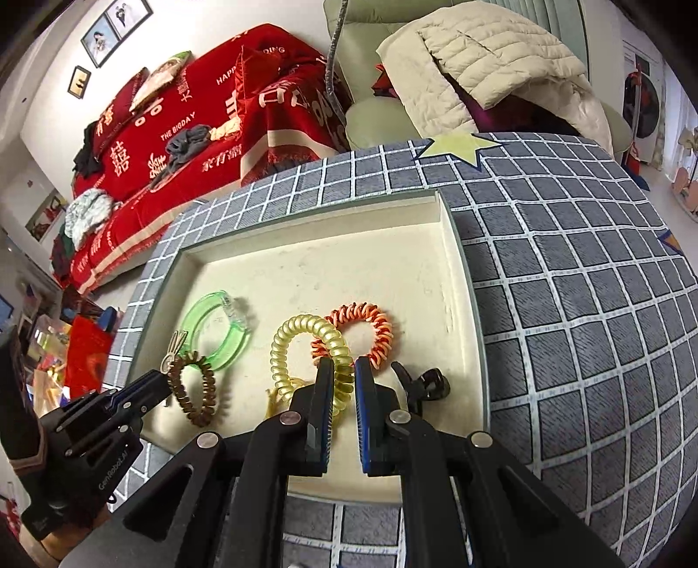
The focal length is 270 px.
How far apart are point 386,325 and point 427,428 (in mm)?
100

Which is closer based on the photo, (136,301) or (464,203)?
(464,203)

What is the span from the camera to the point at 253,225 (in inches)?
9.72

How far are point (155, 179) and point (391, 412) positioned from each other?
5.305 feet

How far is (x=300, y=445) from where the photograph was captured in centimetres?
7.1

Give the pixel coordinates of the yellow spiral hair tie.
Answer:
(306, 345)

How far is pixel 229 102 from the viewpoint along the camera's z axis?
1.060 m

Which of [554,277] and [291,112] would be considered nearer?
[554,277]

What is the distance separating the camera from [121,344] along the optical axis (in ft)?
0.910

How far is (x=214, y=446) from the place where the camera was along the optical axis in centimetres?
6.2

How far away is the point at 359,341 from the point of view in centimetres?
17.9

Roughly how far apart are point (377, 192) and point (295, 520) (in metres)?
0.298

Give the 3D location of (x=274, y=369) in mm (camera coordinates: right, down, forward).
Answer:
(-38, 40, 145)

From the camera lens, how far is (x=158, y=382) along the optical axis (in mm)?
165

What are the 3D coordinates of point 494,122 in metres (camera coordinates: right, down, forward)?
(0.306, -0.352, 0.388)

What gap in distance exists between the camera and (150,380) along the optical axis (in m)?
0.162

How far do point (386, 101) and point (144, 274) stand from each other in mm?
678

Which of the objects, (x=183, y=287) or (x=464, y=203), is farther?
(x=183, y=287)
